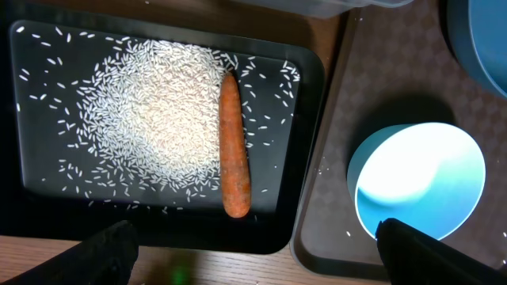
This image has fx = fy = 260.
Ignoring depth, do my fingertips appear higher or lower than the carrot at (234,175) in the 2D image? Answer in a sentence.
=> The fingertips are lower in the 2D image.
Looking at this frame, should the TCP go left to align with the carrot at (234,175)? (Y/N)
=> Y.
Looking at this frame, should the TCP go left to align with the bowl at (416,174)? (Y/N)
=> N.
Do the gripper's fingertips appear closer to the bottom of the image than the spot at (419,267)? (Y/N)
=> N.
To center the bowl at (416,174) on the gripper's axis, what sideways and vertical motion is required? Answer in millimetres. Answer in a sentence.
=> The alignment correction needed for the bowl at (416,174) in the gripper's frame is 169 millimetres to the right and 76 millimetres down.
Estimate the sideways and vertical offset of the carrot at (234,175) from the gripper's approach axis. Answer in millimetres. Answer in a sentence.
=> In the gripper's frame, pointing the fingers straight at the carrot at (234,175) calls for a shift of 18 millimetres to the left and 55 millimetres down.
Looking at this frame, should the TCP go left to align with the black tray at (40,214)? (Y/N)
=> Y.
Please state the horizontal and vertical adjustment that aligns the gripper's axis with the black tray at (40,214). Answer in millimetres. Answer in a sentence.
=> To center the black tray at (40,214) on the tool axis, the gripper moves 204 millimetres to the left and 96 millimetres down.
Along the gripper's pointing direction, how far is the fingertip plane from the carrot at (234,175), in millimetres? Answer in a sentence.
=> The along-axis distance from the fingertips to the carrot at (234,175) works out to 123 millimetres.
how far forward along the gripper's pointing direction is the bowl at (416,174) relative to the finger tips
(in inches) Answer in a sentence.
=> Measured along the approach axis, the fingertips are short of the bowl at (416,174) by 6.1 inches.
